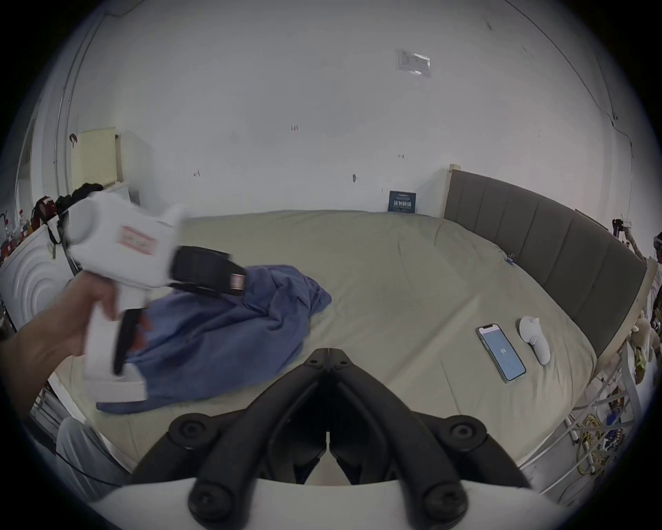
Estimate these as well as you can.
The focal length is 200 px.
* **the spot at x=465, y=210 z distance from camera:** 32.7 inches.
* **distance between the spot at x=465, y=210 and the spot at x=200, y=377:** 46.2 inches.
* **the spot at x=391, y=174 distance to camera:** 40.4 inches.
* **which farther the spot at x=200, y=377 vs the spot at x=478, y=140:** The spot at x=478, y=140.
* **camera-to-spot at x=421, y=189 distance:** 42.1 inches.
